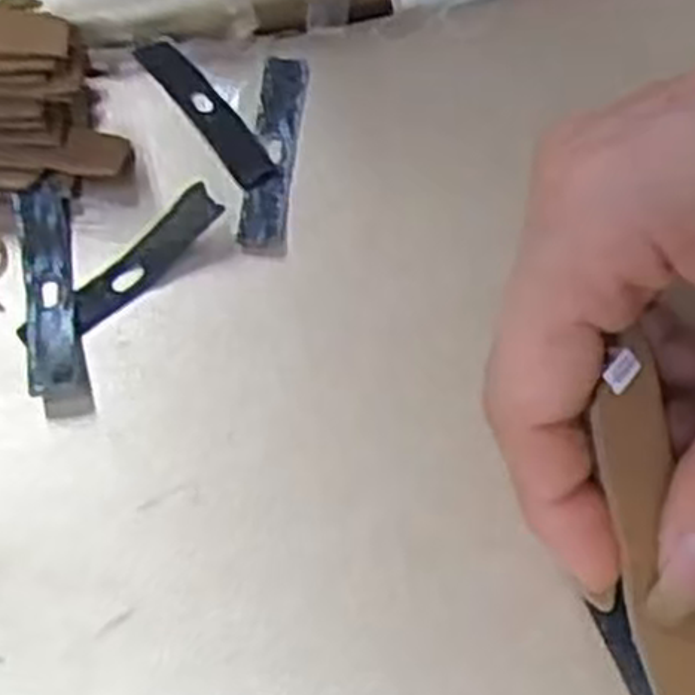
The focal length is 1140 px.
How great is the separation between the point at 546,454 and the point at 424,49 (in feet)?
0.420

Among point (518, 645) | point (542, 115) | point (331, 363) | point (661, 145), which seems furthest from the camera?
point (542, 115)

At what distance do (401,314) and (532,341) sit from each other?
0.064 m

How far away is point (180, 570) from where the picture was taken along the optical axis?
0.761 feet

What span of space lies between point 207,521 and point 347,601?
33 mm

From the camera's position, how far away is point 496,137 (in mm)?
273

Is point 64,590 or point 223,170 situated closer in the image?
point 64,590

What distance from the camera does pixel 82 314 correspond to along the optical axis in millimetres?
257

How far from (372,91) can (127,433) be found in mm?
105

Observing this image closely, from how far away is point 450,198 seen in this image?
26.8 cm

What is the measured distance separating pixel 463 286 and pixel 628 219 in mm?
77

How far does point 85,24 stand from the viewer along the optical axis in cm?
29.2

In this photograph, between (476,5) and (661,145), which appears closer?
(661,145)

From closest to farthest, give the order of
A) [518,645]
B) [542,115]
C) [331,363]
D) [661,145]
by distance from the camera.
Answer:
[661,145]
[518,645]
[331,363]
[542,115]

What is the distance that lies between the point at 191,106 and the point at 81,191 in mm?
35

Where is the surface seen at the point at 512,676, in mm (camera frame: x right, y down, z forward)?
(32, 65, 221)

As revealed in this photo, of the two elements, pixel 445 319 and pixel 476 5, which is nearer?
pixel 445 319

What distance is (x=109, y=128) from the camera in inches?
11.06

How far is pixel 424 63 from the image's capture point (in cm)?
28.5

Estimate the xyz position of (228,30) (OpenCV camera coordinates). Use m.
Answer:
(-0.031, -0.083, 0.299)

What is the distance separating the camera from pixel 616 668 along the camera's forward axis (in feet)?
0.717

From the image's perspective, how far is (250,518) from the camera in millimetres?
236

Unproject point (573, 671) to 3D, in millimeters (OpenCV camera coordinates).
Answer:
(44, 64, 220)
